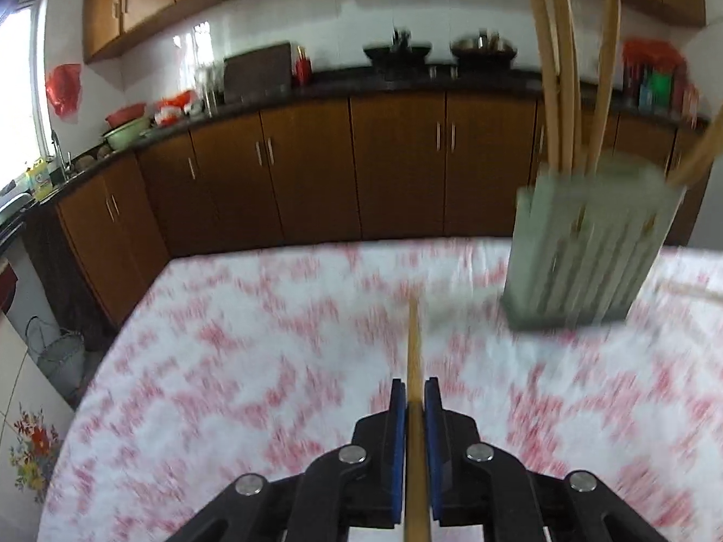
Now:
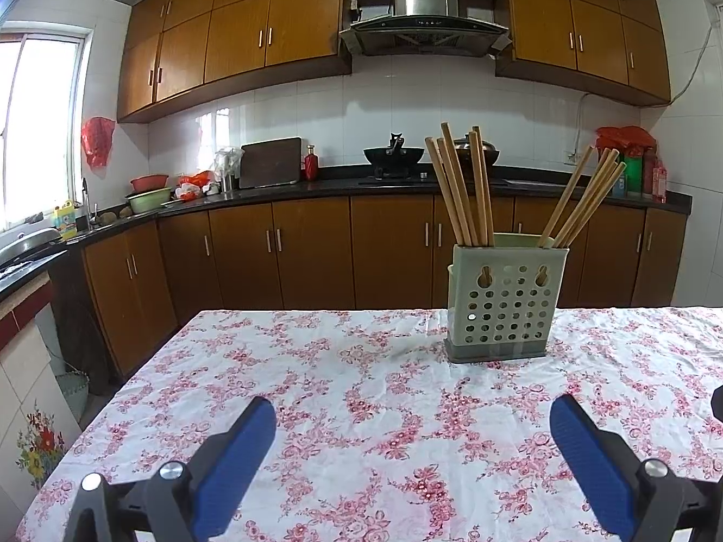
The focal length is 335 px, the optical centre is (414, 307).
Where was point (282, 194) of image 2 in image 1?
[272, 101]
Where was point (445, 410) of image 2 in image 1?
[518, 425]
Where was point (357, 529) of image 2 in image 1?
out of view
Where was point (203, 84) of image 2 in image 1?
[174, 3]
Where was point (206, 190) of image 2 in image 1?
[187, 110]
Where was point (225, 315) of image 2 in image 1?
[198, 265]
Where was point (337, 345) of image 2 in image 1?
[348, 309]
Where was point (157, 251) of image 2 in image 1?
[140, 185]
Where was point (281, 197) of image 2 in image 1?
[270, 104]
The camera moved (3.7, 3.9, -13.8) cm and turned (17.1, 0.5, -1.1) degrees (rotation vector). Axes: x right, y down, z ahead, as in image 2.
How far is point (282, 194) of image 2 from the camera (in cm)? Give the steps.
In image 1: (272, 101)
Lens distortion: too large to triangulate
Estimated depth ≈ 141.0 cm
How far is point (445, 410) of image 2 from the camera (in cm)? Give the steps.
In image 1: (518, 425)
Lens distortion: too large to triangulate
Estimated depth ≈ 31.6 cm
